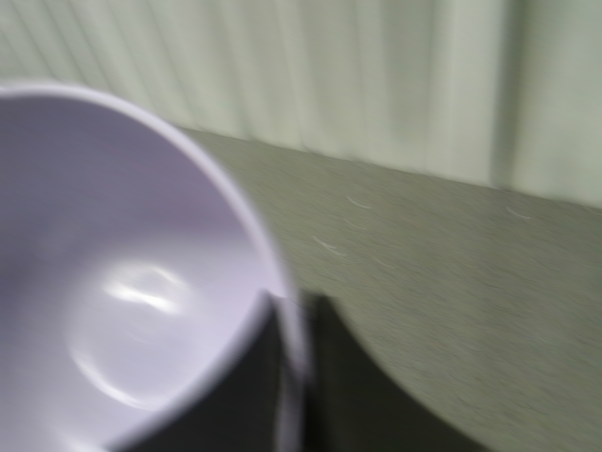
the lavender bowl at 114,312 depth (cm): 17.0
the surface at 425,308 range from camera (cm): 55.2
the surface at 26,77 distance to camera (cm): 121.0
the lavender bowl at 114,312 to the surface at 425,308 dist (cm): 44.7
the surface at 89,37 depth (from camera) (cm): 98.9
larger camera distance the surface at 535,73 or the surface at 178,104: surface at 178,104
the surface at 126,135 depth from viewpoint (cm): 13.3
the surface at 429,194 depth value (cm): 70.2
